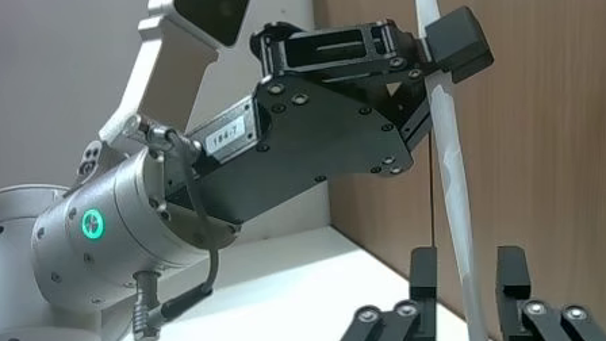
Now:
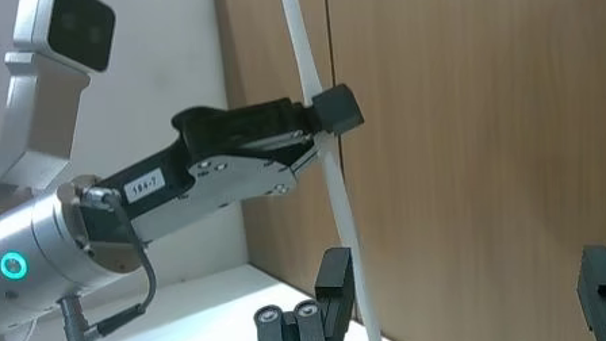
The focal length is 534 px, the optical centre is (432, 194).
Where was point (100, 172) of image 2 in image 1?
[188, 127]
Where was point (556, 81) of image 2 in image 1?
out of view
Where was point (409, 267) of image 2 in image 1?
[495, 247]
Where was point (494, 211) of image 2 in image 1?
[600, 195]
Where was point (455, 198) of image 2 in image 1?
[554, 175]
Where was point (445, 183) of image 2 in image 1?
[544, 158]
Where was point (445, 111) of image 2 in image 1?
[550, 75]
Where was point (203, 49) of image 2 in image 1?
[295, 3]
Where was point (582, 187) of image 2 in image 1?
out of view
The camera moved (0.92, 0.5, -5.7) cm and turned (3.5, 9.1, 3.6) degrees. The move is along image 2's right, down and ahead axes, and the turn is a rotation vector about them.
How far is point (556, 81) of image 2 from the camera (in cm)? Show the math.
In image 1: out of view, so can't triangulate
Depth by eye: about 43.0 cm
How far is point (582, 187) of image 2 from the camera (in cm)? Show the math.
In image 1: out of view, so can't triangulate
Depth by eye: about 43.0 cm
